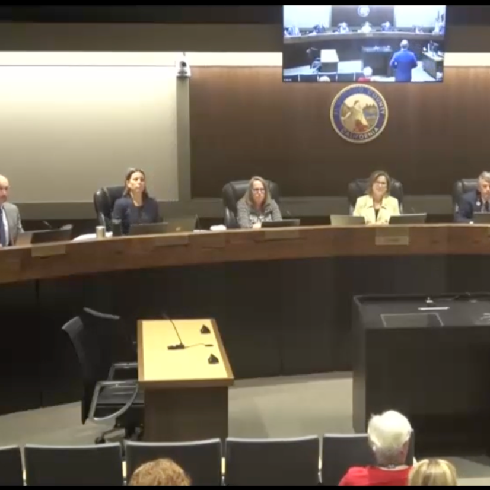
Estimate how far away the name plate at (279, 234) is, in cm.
797.3
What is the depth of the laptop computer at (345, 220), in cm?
815.6
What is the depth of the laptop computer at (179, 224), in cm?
793.8
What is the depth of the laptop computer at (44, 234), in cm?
741.4
